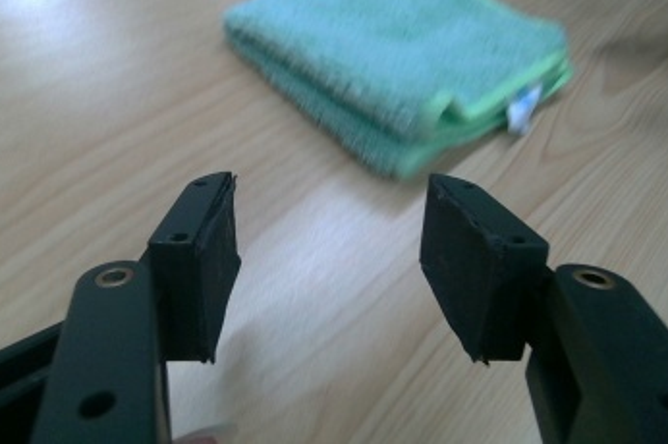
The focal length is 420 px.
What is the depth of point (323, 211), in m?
0.16
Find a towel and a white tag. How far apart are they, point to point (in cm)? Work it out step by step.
Towel: at (404, 58), depth ≈ 18.1 cm
White tag: at (524, 105), depth ≈ 18.1 cm
Offset across the image ≈ 5.6 cm
Depth offset = 18.1 - 18.1 = 0.0 cm
Total distance = sqrt(offset across the image^2 + depth offset^2) = sqrt(5.6^2 + 0.0^2) = 5.6 cm
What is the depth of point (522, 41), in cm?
19.5
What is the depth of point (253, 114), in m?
0.19
